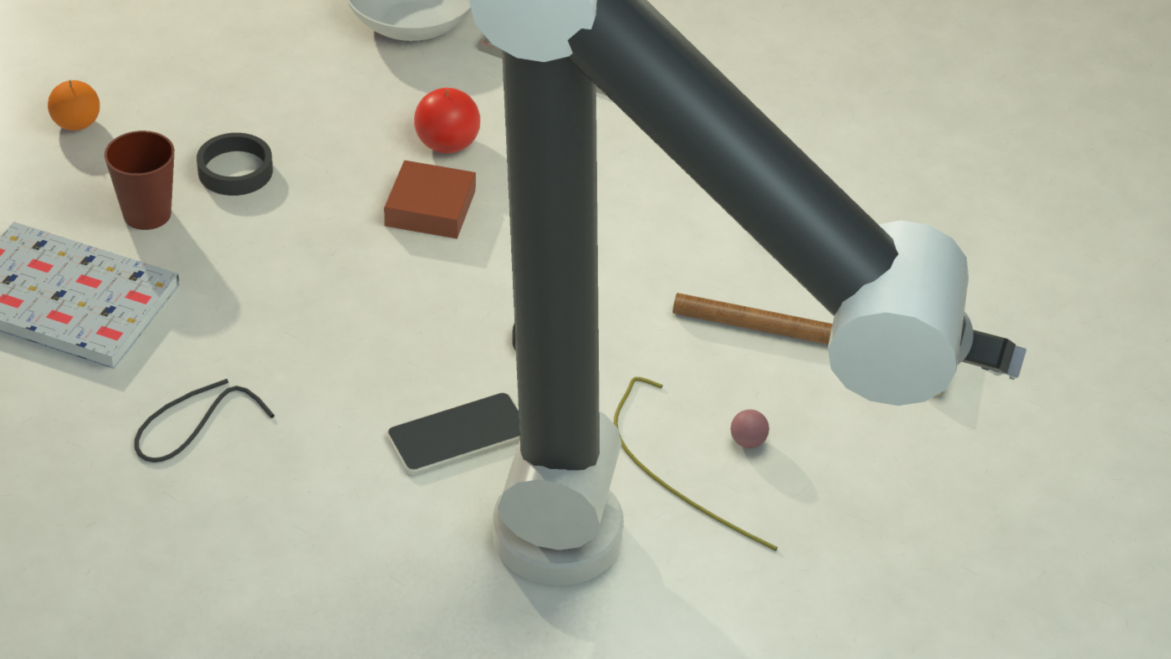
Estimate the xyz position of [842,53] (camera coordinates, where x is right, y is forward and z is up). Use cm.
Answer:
(34.3, 296.7, 36.8)

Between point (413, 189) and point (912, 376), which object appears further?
point (413, 189)

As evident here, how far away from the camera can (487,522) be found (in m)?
2.359

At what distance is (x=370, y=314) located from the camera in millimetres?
2575

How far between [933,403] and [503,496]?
55.7 centimetres

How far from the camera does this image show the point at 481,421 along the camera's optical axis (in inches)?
96.49

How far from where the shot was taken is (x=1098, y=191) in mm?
2788

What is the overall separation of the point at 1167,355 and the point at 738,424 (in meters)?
0.537

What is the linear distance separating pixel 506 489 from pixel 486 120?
744mm

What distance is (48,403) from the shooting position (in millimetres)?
2454

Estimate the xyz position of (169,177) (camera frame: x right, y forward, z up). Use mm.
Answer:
(-490, 2622, 179)

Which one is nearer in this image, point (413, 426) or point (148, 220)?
point (413, 426)

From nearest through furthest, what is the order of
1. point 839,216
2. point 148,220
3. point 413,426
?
point 839,216
point 413,426
point 148,220

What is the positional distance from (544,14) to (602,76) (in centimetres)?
6.9

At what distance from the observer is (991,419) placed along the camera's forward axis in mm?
2498

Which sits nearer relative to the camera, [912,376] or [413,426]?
[912,376]

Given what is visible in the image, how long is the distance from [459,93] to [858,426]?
66.8 cm

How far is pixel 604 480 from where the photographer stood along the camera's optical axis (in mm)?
2248

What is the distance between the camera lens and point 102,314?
2528mm

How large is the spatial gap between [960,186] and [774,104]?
0.888ft

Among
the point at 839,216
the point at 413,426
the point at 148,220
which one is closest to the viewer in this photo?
the point at 839,216

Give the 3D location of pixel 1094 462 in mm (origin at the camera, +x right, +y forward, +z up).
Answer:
(562, 2458, -147)

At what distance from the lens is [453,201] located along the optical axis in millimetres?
2674
